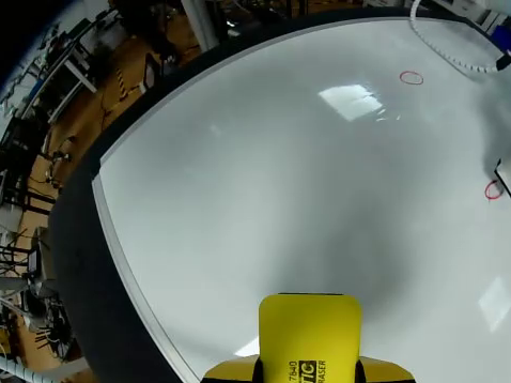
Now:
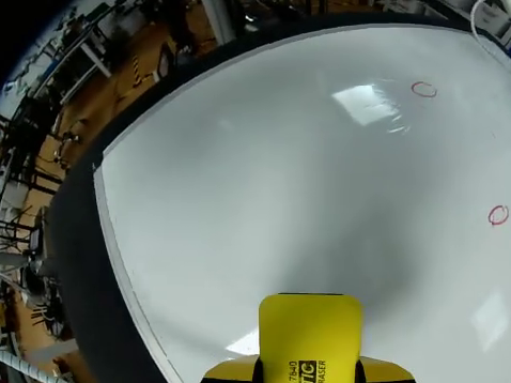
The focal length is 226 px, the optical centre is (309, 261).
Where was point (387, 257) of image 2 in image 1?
[384, 245]
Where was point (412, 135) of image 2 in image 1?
[400, 125]
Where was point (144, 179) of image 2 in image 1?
[141, 188]
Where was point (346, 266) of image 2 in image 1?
[345, 257]
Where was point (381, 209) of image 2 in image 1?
[374, 199]
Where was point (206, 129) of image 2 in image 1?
[198, 135]
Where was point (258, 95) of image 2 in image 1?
[246, 98]
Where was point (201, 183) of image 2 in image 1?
[197, 187]
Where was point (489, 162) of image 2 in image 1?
[478, 146]
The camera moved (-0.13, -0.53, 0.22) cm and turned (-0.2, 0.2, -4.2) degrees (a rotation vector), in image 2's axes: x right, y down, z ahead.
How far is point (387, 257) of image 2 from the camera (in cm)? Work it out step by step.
Same point in image 1: (384, 245)
Lens distortion: small
Without the rotation = (384, 245) rotated by (0.2, -0.2, 4.2) degrees = (384, 250)
Shift in y = 250 - 257 = -7 px, too small to triangulate
Estimated depth ≈ 16.6 cm
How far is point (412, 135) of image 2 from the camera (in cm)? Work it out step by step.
Same point in image 1: (400, 125)
Lens distortion: too large to triangulate
Estimated depth ≈ 17.2 cm
